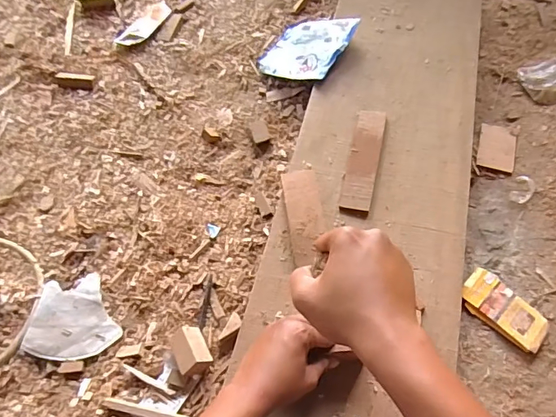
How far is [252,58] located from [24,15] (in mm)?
480

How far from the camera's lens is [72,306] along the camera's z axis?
0.685 m

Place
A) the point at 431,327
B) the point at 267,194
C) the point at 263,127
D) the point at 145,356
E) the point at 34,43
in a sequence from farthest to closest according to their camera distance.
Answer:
the point at 34,43
the point at 263,127
the point at 267,194
the point at 145,356
the point at 431,327

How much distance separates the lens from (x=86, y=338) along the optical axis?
67.1 centimetres

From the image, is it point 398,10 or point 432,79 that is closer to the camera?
point 432,79

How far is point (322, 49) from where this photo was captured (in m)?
0.846

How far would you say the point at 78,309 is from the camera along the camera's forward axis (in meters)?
0.683

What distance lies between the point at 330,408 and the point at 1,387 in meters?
0.426

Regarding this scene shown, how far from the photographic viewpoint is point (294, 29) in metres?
0.929

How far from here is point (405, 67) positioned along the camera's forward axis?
0.811 m

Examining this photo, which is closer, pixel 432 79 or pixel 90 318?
pixel 90 318

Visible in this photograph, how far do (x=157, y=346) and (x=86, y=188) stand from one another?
290 mm

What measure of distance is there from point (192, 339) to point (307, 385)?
0.201 m

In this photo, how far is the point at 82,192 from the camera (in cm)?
78.7

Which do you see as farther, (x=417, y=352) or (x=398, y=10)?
(x=398, y=10)

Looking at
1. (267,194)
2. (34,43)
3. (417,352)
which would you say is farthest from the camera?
(34,43)

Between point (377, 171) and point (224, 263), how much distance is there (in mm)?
268

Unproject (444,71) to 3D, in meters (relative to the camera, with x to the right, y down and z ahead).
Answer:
(0.296, -0.244, 0.800)

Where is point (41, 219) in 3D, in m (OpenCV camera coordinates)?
(-0.358, 0.017, 0.770)

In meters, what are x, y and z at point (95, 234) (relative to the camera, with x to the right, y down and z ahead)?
(-0.270, 0.039, 0.744)

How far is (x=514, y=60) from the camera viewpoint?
861mm

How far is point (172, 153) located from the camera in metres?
0.834

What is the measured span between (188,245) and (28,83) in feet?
1.532
